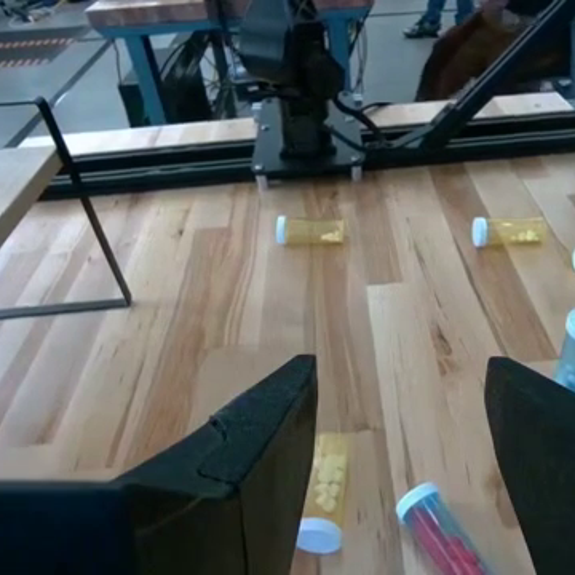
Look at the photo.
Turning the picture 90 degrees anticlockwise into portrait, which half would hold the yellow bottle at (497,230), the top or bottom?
top
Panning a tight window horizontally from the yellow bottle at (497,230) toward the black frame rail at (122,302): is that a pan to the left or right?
left
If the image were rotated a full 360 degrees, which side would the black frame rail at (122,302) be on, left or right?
left
